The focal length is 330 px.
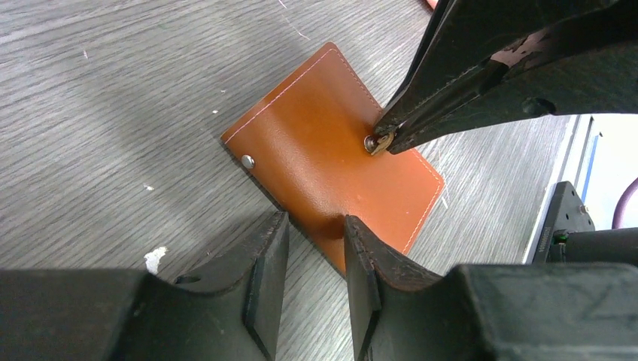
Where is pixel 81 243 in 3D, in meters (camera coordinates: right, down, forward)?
(-0.080, 0.021, 0.109)

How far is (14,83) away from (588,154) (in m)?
0.566

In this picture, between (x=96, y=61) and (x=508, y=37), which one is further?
(x=96, y=61)

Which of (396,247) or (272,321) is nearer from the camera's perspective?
(272,321)

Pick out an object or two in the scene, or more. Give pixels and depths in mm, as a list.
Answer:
- brown leather card holder [316,150]: 151 mm
- round snap button [371,143]: 163 mm

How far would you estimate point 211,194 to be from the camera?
138 mm

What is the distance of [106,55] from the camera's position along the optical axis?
0.127 m

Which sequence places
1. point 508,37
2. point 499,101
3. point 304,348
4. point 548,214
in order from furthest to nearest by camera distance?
1. point 548,214
2. point 304,348
3. point 499,101
4. point 508,37

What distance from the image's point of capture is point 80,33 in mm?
124

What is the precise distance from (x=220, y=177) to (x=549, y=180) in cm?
35.0

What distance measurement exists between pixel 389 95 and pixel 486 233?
5.16 inches

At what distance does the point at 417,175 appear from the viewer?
0.178 metres

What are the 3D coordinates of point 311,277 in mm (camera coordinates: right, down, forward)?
(-3, 46, 156)

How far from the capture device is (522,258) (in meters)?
0.273

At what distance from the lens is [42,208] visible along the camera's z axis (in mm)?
106

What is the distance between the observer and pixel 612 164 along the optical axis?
48.6 centimetres

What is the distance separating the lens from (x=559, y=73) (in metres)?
0.081

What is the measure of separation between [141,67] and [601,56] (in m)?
0.150
